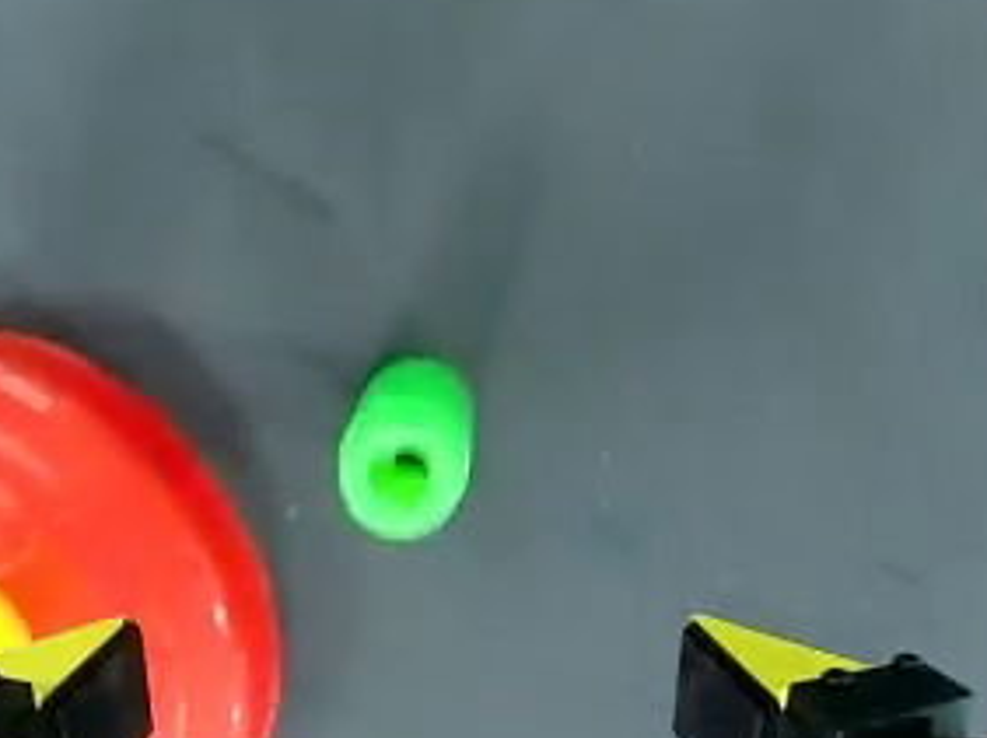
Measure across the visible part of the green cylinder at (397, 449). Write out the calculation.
Physical span ≈ 2.3 cm
Edge pixels: (341, 449), (470, 449)
Apparent span = 470 - 341 = 129 px
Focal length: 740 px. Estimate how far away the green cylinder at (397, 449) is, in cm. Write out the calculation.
Depth = focal length × physical span / apparent span = 740 × 2.3 / 129 = 13.2 cm
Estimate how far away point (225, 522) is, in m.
0.181
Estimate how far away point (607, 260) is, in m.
0.175
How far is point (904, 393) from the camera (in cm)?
17.6
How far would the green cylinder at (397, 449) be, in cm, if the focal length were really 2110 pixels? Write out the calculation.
Depth = focal length × physical span / apparent span = 2110 × 2.3 / 129 = 37.6 cm
